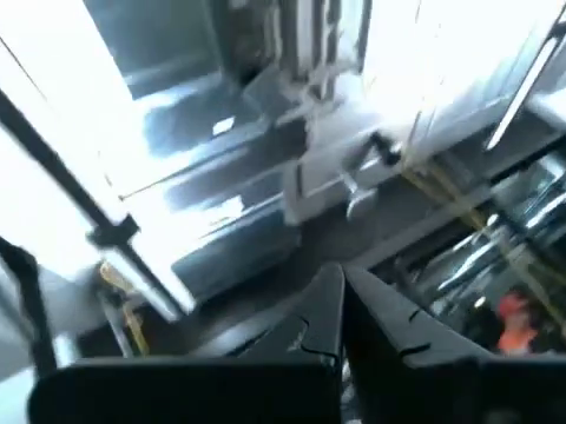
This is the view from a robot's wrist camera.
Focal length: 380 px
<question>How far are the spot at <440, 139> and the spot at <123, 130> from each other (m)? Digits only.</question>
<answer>1.81</answer>
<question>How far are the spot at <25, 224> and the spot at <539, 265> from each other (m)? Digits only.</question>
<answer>2.90</answer>
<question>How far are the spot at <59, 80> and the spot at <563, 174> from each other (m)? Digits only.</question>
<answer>3.15</answer>
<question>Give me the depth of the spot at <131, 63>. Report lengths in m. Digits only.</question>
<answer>1.25</answer>
